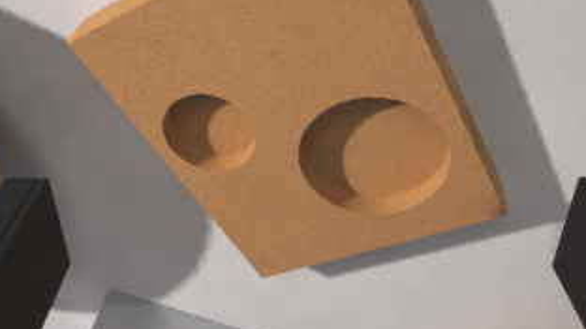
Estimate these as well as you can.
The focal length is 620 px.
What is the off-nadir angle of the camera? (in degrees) 41 deg
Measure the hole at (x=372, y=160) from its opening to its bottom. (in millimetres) 8 mm
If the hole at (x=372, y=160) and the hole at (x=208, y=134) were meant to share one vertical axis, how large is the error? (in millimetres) 50 mm
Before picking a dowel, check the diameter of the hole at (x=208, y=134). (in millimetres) 29 mm
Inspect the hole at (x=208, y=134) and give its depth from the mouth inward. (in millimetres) 8 mm
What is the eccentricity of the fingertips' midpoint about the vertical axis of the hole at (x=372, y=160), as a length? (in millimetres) 33 mm
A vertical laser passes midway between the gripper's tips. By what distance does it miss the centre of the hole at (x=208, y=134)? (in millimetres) 44 mm
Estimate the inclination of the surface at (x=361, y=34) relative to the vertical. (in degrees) 90 deg
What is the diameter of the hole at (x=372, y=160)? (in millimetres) 45 mm
